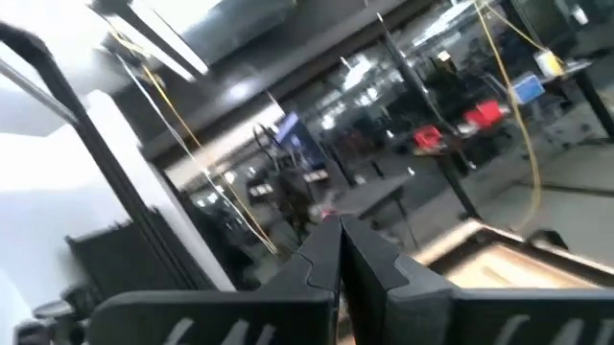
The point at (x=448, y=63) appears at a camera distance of 377.9 centimeters.
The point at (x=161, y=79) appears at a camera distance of 357.0 centimeters.
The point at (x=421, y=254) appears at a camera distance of 95.6 centimeters.
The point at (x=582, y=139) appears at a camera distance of 307.5 centimeters.
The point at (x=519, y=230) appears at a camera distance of 233.6 centimeters.
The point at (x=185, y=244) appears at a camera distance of 360.5 centimeters.
